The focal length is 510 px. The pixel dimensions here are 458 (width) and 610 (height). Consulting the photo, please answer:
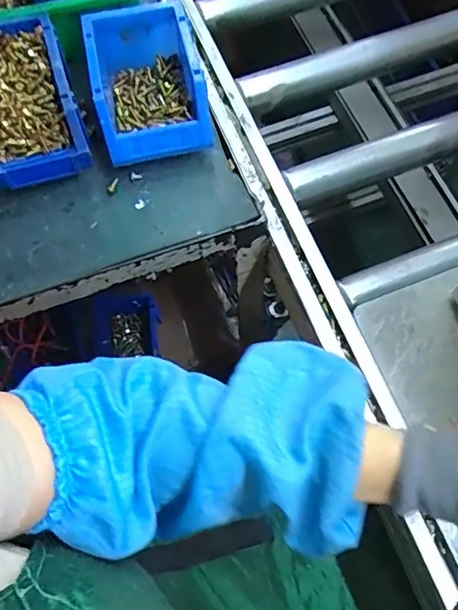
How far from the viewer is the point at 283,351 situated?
0.339 metres

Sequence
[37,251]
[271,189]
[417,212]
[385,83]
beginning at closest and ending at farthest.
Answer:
1. [37,251]
2. [271,189]
3. [417,212]
4. [385,83]

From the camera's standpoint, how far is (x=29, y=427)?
26.1cm

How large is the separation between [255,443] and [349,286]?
29.0 centimetres

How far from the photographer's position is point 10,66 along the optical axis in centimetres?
51.8

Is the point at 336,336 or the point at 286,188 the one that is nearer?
the point at 336,336

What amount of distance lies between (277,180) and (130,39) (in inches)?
8.78

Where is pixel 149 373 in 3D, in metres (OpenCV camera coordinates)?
(-0.049, 0.043, 0.315)

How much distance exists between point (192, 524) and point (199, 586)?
176mm

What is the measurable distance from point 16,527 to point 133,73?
1.656 ft

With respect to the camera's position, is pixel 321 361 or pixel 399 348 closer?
pixel 321 361

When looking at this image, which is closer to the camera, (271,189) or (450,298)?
(450,298)

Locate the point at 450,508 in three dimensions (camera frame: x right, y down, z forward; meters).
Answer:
(0.119, 0.109, 0.264)

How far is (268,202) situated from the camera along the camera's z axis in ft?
1.815

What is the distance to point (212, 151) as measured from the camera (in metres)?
0.540

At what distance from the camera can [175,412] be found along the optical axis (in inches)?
11.64

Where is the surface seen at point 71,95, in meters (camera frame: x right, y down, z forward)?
(-0.153, -0.205, 0.501)

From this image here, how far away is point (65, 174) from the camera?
0.525m

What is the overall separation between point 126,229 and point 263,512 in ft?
1.052

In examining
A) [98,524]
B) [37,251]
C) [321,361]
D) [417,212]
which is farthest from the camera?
[417,212]

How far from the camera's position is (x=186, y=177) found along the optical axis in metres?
0.542

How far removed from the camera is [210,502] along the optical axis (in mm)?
295

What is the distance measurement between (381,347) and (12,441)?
0.340m
